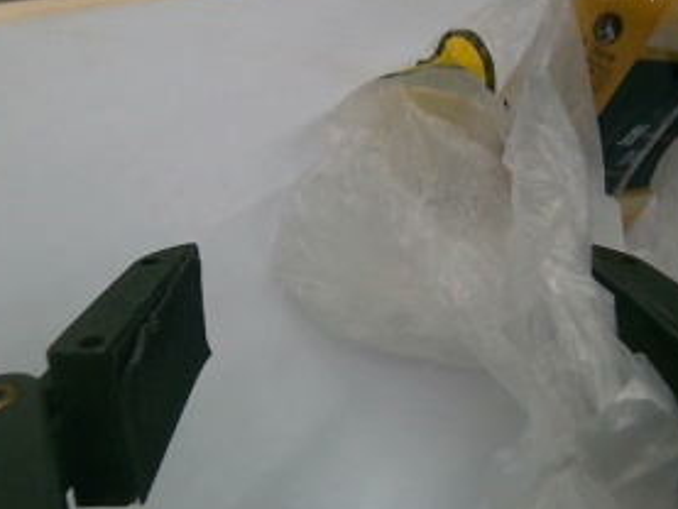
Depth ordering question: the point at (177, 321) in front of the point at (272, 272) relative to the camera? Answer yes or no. yes
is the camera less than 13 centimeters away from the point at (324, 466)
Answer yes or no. no
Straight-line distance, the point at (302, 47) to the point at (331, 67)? Straight line: 2.9 centimeters.
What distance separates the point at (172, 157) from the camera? The camera is 26.3 centimeters from the point at (172, 157).
